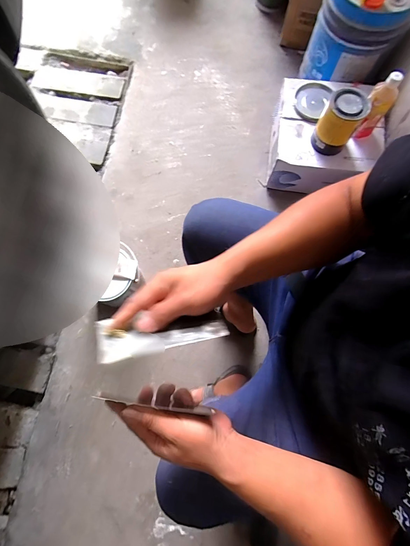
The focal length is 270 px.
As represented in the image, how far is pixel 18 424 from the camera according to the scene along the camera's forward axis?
2.840ft

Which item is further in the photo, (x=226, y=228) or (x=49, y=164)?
(x=49, y=164)

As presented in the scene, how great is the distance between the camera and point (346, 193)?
0.336m

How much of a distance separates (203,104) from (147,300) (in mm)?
1078

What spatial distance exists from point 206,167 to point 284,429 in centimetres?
90.3

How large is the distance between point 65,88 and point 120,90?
9.09 inches

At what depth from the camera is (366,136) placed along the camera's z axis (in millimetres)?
859

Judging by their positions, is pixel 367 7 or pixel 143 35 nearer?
pixel 367 7

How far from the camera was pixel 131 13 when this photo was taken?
3.981 feet

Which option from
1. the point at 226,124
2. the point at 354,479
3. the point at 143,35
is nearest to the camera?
the point at 354,479

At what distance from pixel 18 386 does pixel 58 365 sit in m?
0.183

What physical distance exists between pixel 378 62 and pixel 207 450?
4.074ft

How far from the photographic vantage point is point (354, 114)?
0.735 metres

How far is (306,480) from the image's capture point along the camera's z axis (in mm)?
295

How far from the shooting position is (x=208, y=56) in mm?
1172

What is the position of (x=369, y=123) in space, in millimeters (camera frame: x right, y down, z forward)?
(490, -446, 808)

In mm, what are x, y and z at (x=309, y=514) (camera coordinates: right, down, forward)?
(108, 249, 280)

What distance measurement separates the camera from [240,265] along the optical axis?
0.313 m

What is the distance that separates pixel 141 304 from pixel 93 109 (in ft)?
3.666

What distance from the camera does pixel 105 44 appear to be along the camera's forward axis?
3.855 feet

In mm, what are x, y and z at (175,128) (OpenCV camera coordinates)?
(-119, -574, 1080)

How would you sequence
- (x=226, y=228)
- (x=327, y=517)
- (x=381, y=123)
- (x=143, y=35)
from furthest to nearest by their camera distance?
(x=143, y=35) → (x=381, y=123) → (x=226, y=228) → (x=327, y=517)

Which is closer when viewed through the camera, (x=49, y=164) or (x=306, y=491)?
(x=306, y=491)
